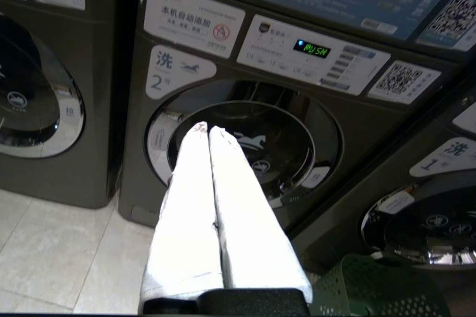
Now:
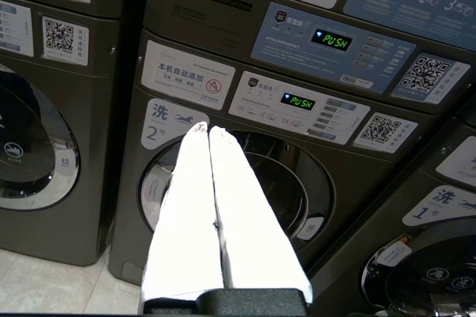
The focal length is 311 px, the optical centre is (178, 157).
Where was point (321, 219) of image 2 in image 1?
[327, 168]
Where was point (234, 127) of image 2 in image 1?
[241, 76]
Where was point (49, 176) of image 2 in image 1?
[55, 126]
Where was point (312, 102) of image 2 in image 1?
[327, 49]
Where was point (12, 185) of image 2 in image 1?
[20, 134]
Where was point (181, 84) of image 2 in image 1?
[186, 29]
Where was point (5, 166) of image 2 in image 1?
[11, 115]
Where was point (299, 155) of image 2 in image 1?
[309, 104]
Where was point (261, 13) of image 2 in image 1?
out of view
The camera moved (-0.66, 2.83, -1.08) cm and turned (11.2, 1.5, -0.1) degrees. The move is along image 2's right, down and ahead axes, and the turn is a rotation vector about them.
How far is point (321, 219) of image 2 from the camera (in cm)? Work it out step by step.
Same point in image 1: (327, 168)
Lens distortion: small
With the camera's turn undone = (327, 168) rotated by (-11.2, -1.5, 0.1) degrees = (321, 230)
Disparity in y = 230 - 219 = 11 px
Pixels from centre = 230 - 157 = 73 px
Depth = (focal length * move down - pixels from centre * move ahead) / disparity = (311 * 2.83 - 73 * (-1.08)) / 11 = (880.13 - (-78.84)) / 11 = 958.97 / 11 = 87.2 cm
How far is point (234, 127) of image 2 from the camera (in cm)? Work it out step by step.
Same point in image 1: (241, 76)
Lens distortion: small
With the camera's turn undone = (241, 76) rotated by (-11.2, -1.5, 0.1) degrees = (231, 139)
Disparity in y = 139 - 127 = 12 px
Pixels from centre = 139 - 157 = -18 px
Depth = (focal length * move down - pixels from centre * move ahead) / disparity = (311 * 2.83 - (-18) * (-1.08)) / 12 = (880.13 - 19.44) / 12 = 860.69 / 12 = 71.7 cm
